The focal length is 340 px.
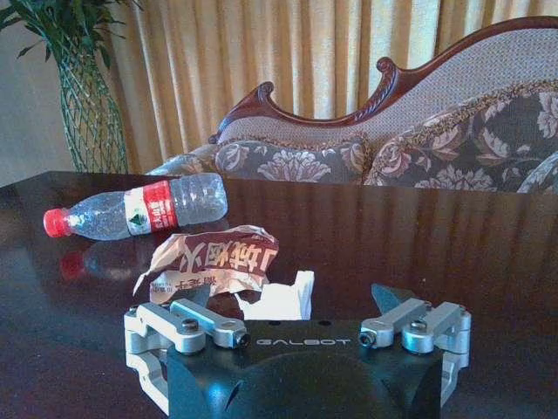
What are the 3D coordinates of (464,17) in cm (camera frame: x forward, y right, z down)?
(177.3, 98.6, -101.4)

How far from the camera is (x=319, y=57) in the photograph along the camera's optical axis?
6.697ft

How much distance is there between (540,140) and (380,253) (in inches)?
45.81

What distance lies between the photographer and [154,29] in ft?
7.473

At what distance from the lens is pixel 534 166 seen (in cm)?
117.0

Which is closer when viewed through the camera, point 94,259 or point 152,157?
point 94,259

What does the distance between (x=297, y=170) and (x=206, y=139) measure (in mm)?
1254

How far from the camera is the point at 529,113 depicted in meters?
1.155

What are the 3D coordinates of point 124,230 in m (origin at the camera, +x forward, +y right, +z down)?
(0.394, -0.176, 0.023)

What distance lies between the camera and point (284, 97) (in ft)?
7.200

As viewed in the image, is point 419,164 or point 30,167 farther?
point 30,167

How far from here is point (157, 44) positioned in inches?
91.09

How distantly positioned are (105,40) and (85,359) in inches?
104.97

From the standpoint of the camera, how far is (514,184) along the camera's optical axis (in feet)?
3.931

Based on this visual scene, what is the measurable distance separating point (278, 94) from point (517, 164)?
1.420 meters

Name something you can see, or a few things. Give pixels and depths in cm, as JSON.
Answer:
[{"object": "wrapper", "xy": [209, 260], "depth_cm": 28.7}, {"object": "crumpled white paper", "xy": [282, 297], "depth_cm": 24.1}]

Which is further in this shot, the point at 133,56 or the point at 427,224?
the point at 133,56

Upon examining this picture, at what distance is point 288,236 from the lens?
39.2 cm
